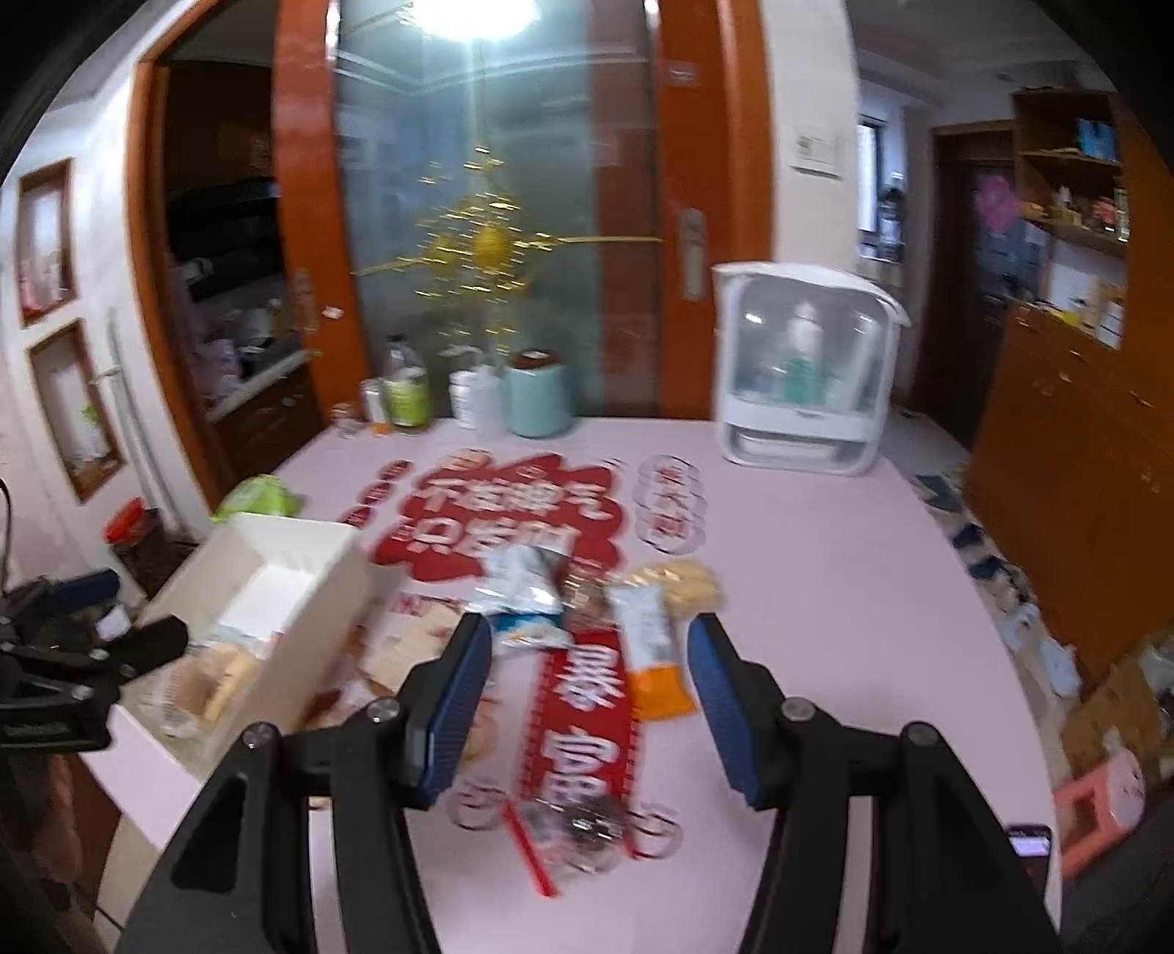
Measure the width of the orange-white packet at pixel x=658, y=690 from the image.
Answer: 4 cm.
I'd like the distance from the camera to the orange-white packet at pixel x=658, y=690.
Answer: 34 cm.
